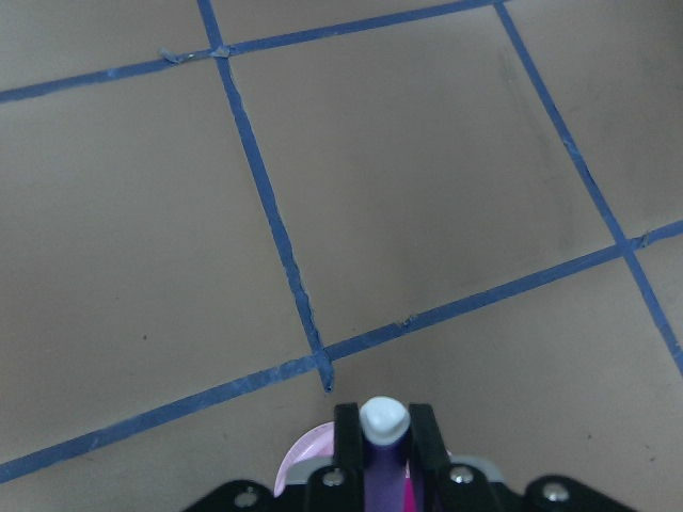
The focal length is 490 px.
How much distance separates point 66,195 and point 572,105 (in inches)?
15.34

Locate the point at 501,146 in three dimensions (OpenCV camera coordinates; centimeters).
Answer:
(12.2, -8.7, 38.6)

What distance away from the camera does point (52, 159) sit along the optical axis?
0.33m

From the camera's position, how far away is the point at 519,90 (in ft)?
1.33

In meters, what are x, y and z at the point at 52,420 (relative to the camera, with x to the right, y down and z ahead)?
(-0.169, 0.095, 0.286)

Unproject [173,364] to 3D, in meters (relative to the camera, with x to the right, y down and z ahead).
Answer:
(-0.105, 0.065, 0.305)

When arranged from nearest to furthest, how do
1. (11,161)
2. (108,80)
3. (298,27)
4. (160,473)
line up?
1. (160,473)
2. (11,161)
3. (108,80)
4. (298,27)

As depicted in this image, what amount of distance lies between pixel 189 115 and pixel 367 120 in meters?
0.13

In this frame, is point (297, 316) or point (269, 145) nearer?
point (297, 316)

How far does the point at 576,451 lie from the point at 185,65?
385 millimetres

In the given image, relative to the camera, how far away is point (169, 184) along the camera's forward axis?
1.108 ft

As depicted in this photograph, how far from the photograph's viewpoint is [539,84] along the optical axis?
40.9 centimetres

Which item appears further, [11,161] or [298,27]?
[298,27]

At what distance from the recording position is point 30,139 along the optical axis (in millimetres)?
332

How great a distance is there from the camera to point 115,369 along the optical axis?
0.981 feet

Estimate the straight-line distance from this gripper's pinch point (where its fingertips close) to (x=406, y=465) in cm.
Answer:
1.2

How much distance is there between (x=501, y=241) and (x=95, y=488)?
0.30 meters

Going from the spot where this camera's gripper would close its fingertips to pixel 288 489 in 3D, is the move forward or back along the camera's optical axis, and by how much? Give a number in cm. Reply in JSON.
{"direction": "back", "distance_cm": 4.5}

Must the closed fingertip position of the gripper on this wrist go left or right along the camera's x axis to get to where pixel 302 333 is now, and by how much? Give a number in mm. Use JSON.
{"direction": "left", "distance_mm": 40}

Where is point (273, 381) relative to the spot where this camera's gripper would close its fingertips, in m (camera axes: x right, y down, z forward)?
(-0.057, 0.020, 0.150)

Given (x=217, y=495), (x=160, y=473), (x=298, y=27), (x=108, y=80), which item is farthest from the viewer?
(x=298, y=27)

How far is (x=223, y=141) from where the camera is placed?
35.2 cm

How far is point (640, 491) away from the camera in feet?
1.06

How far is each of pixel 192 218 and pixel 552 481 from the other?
0.918ft

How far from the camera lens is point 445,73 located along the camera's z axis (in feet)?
1.31

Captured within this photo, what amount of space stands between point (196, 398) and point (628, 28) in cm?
47.4
